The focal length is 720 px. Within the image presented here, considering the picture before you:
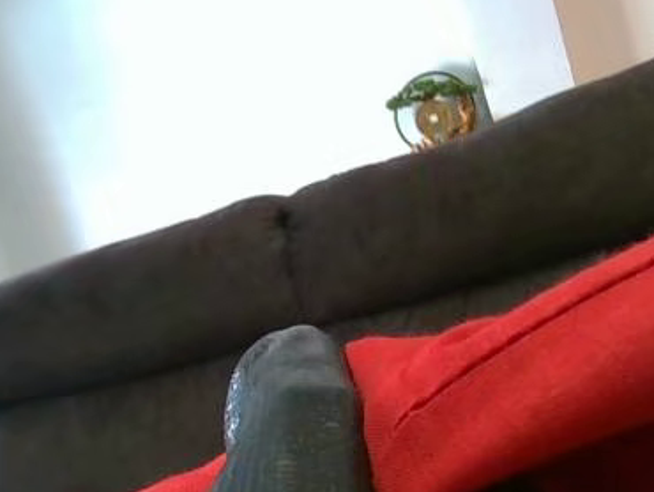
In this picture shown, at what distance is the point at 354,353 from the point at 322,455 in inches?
1.20

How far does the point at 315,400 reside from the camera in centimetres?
6.3

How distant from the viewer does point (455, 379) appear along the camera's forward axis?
6.3 centimetres

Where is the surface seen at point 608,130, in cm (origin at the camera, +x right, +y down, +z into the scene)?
(35.1, -14.3, 92.6)

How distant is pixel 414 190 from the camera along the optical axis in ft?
3.214

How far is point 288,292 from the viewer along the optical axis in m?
1.050

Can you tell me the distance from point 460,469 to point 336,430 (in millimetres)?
11

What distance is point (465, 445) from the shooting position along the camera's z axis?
5.7 cm

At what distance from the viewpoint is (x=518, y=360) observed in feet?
0.202

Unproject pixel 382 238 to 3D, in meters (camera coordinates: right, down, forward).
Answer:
(0.074, -0.009, 0.984)

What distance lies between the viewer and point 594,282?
0.066m

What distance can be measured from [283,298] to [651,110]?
542 millimetres

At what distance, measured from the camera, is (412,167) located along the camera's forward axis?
100.3cm

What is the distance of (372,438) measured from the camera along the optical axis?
6.2cm

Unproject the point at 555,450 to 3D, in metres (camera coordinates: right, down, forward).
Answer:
(0.018, 0.016, 0.057)
